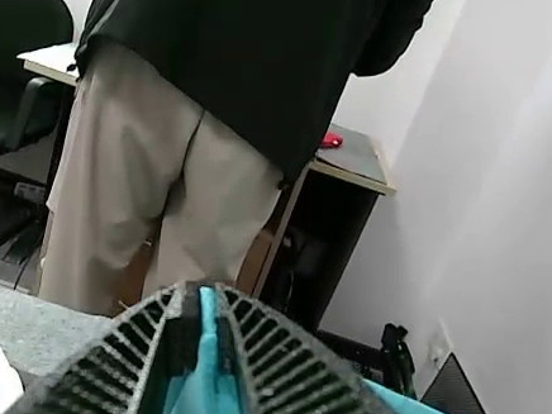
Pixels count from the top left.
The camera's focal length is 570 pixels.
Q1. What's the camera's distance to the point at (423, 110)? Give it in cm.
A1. about 169.4 centimetres

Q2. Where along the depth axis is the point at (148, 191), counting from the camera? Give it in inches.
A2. about 35.7 inches

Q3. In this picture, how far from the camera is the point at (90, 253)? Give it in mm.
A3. about 945 millimetres

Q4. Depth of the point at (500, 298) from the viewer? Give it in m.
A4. about 1.362 metres

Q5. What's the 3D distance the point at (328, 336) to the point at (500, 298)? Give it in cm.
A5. about 61.0 centimetres

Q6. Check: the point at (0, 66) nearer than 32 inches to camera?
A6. nope

